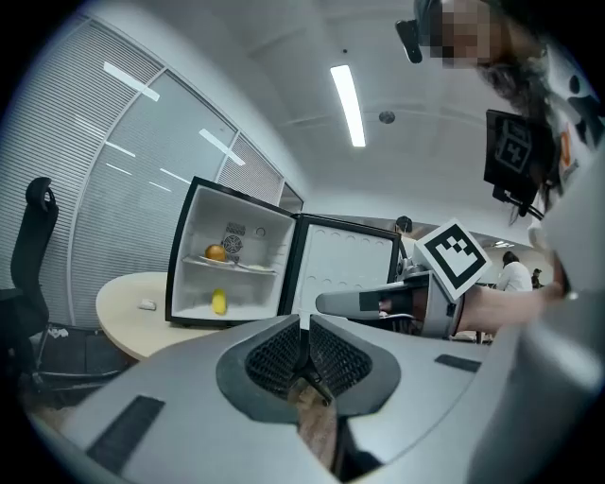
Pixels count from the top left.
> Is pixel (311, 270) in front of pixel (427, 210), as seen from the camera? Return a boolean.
true
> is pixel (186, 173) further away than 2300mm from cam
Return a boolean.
false
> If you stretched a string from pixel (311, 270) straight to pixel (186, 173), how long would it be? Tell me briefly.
Around 1438mm.
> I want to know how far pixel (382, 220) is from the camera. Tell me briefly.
Approximately 2514mm.
